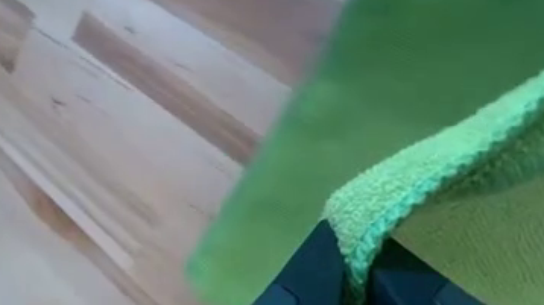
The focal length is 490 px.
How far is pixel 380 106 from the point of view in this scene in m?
0.205

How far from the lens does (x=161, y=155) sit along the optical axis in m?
0.261

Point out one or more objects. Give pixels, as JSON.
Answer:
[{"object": "green cloth", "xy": [537, 172]}]

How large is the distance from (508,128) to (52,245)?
27.0 cm

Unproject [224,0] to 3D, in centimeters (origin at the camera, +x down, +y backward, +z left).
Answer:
(-7.6, -24.7, 2.3)

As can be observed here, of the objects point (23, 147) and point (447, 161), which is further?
point (23, 147)

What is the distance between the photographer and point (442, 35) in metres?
0.194

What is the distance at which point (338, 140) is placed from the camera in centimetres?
21.3

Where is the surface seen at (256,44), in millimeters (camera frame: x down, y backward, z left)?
(-52, -237, 7)

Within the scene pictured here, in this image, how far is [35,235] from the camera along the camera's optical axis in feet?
1.009

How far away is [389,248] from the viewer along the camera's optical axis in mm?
87

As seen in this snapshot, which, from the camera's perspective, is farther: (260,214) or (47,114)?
(47,114)

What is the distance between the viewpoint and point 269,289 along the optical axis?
7.2 centimetres

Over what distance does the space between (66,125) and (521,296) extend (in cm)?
25.7

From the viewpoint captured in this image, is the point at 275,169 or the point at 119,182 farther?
the point at 119,182

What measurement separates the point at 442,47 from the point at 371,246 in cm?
13.3

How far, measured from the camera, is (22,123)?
32.0cm

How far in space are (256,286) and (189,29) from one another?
0.134m
